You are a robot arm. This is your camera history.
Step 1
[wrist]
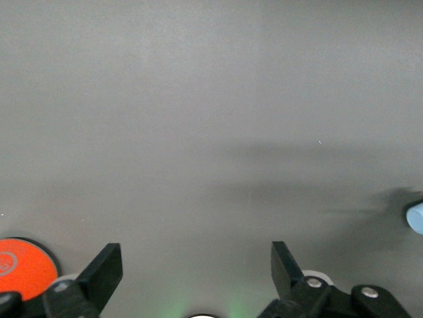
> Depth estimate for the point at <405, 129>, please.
It's roughly 0.503 m from the lens.
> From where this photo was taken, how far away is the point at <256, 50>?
Approximately 0.470 m.
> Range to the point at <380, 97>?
Somewhere near 0.488 m.
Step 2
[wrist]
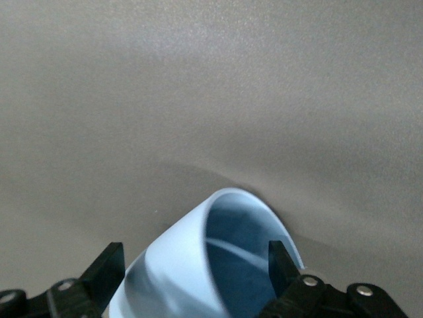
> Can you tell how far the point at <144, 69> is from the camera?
The camera is 0.154 m from the point at <144, 69>.
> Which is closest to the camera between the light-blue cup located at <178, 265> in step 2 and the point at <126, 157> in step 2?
The light-blue cup located at <178, 265> in step 2 is the nearer one.
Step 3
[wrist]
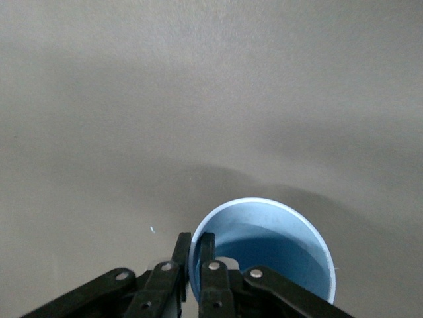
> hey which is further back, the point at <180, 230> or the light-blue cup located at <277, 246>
The point at <180, 230> is further.
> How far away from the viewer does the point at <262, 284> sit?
Close to 0.104 m.
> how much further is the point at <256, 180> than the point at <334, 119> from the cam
It's 0.033 m farther away.
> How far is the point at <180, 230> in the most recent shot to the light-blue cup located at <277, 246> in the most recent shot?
About 0.119 m apart.
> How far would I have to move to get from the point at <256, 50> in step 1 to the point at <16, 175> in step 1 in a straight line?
They're about 0.560 m apart.
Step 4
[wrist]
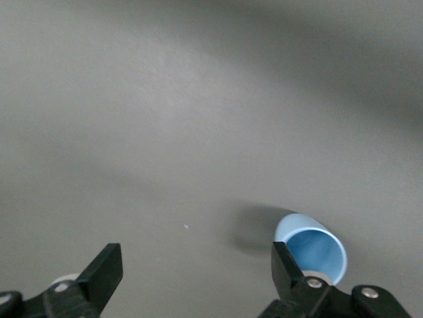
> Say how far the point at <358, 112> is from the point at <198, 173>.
Just about 0.256 m.
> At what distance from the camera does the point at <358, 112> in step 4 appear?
Around 0.371 m.
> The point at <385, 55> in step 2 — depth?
0.120 m, roughly.
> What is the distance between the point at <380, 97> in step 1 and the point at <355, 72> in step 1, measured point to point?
Close to 0.071 m.
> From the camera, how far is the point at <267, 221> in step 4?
Approximately 0.400 m.
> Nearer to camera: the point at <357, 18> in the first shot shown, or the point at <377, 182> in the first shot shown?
It looks like the point at <357, 18> in the first shot shown is nearer.
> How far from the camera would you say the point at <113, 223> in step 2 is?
Somewhere near 0.196 m.
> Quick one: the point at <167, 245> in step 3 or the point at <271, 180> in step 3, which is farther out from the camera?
the point at <167, 245> in step 3
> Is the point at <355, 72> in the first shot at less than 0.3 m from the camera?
no
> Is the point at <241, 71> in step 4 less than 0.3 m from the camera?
no
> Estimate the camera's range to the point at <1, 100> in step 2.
Close to 0.192 m.
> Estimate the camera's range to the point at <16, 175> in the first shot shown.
It's roughly 0.545 m from the lens.
